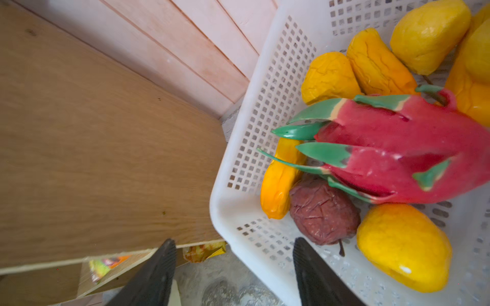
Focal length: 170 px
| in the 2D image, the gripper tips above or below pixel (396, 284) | above |
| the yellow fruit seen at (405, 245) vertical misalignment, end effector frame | 3.6 centimeters down |
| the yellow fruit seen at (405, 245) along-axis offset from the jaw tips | 2.5 centimeters |
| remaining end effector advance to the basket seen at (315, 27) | 27.0 centimeters |
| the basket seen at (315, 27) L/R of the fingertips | right |
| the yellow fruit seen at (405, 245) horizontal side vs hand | right |
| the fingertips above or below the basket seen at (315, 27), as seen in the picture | below |
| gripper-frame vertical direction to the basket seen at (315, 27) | up |
